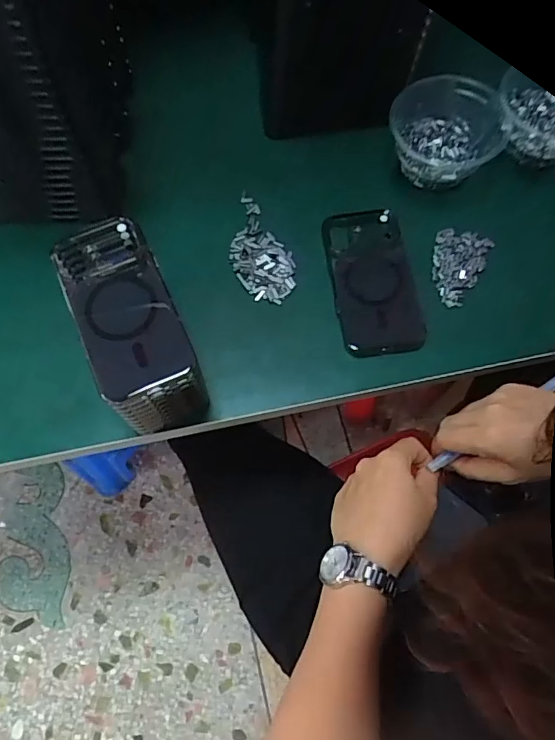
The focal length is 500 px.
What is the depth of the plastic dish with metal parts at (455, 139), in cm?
51.6
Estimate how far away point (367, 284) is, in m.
0.480
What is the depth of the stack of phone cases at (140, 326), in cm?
41.8
